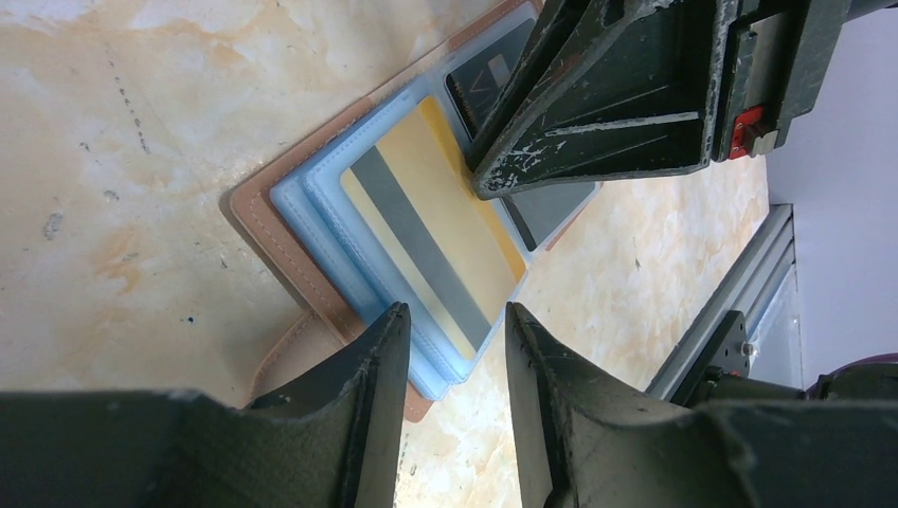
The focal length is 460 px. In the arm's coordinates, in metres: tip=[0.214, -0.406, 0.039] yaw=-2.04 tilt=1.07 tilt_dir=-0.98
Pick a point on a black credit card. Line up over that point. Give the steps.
Black credit card: pixel (476, 82)
Spot straight below the gripper: (430, 309)
Offset right in the picture ≈ 0.024 m
Offset up in the picture ≈ 0.086 m
Picture right, in the arm's axes = (cos(yaw), sin(yaw)) = (cos(-2.04), sin(-2.04)) = (-0.452, -0.892)
Picture up, in the arm's axes = (-sin(yaw), cos(yaw)) = (0.892, -0.452)
Move = offset right * picture right + offset up * picture up = 0.024 * (-0.452, -0.892) + 0.086 * (0.892, -0.452) = (0.066, -0.060) m
Target = tip + move = (0.214, -0.406) + (0.066, -0.060) = (0.280, -0.466) m
Length of the move = sqrt(0.066^2 + (-0.060)^2) = 0.089 m
Lined up already (within 0.02 m)? 0.089 >= 0.02, so no
